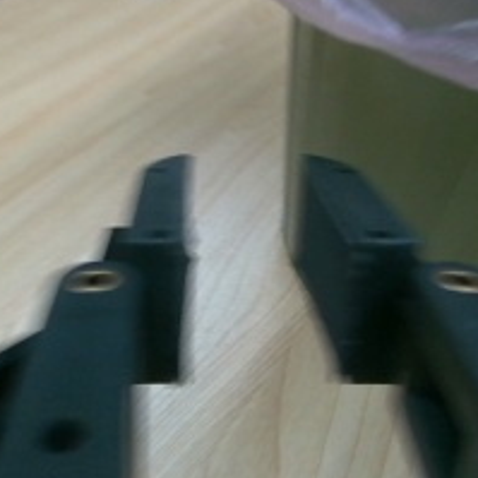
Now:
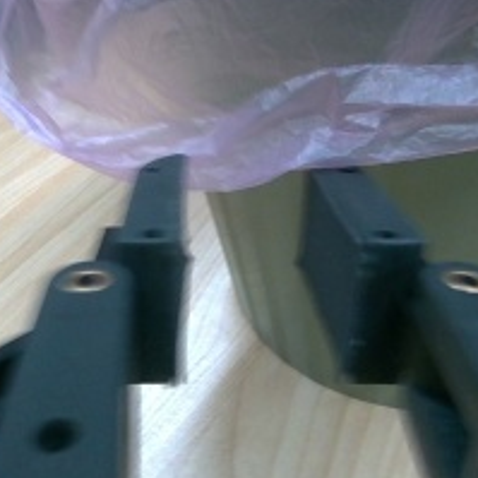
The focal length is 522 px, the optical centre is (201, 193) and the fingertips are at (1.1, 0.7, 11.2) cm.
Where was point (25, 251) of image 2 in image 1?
[34, 172]
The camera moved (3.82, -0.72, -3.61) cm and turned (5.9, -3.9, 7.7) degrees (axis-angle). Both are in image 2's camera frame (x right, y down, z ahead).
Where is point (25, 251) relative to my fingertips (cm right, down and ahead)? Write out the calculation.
In image 1: (34, 172)
Lens distortion: small
With the camera's turn undone = (34, 172) rotated by (-5.9, 3.9, -7.7) degrees = (74, 245)
Disparity in x = 74 − 25 = 49 px
Pixels from centre = 74 − 201 = -127 px
Depth = (focal length × move right − pixels from centre × move ahead) / disparity = (522 × 3.82 − (-127) × (-3.61)) / 49 = (1994.04 − 458.47) / 49 = 1535.57 / 49 = 31.3 cm
Right of the camera = (x − centre x) × depth / focal length = (25 − 201) × 31.3 / 522 = -10.6 cm
Down from the camera = (y − centre y) × depth / focal length = (251 − 193) × 31.3 / 522 = 3.5 cm
From the fingertips = (right, down, depth) − fingertips = (-10.6, 3.5, 31.3) − (1.1, 0.7, 11.2) = (-11.7, 2.8, 20.1) cm
Between the fingers? no
